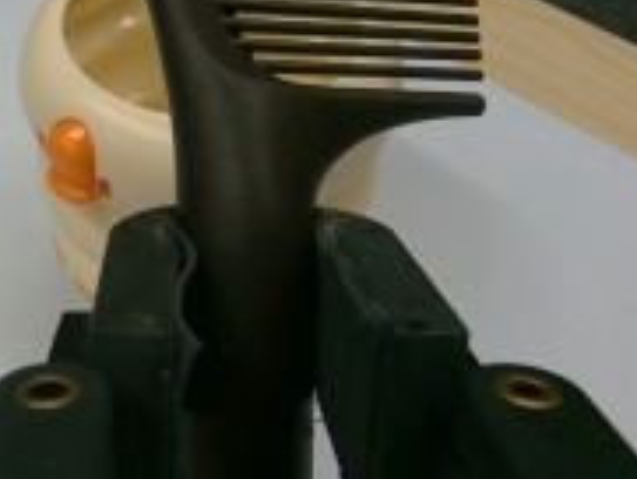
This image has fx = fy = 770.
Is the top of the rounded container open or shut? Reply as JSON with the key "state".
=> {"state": "open"}
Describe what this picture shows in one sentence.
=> A gripper with dark jaws holds a dark comb upright in front of a rounded cream-coloured container on a pale surface.
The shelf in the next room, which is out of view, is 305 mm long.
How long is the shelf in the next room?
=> 305 mm
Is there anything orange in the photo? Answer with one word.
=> Yes
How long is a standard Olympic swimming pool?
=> 50 metres
Report the depth value at the spot at pixel (x=96, y=452). Report lengths in m. Round it.
=> Its depth is about 0.06 m.
Depth-wise, how much farther is the spot at pixel (x=15, y=248) than the holder at (x=96, y=100)? Report lengths in m. Round it.
=> Estimated 0.09 m.
I wonder if the spot at pixel (x=529, y=146) is further away from the camera than the spot at pixel (x=43, y=350).
=> Yes.
